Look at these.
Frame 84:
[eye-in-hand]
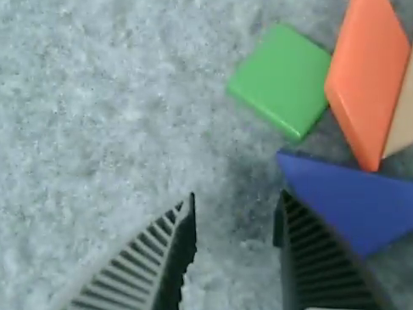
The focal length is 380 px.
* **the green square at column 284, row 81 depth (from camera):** 13 cm.
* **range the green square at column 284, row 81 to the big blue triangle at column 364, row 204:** 5 cm.
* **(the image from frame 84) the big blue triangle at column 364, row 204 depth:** 12 cm.
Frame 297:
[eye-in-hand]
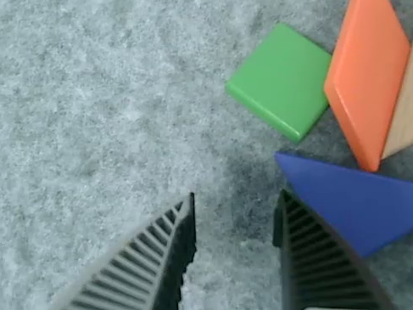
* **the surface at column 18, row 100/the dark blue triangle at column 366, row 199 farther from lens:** The surface at column 18, row 100.
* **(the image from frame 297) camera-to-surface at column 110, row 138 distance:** 16 cm.
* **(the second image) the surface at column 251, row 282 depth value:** 14 cm.
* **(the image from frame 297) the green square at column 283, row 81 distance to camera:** 13 cm.
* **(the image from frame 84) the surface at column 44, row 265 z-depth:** 16 cm.
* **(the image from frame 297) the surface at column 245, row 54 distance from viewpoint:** 15 cm.
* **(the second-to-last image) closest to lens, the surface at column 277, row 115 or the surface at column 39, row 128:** The surface at column 277, row 115.
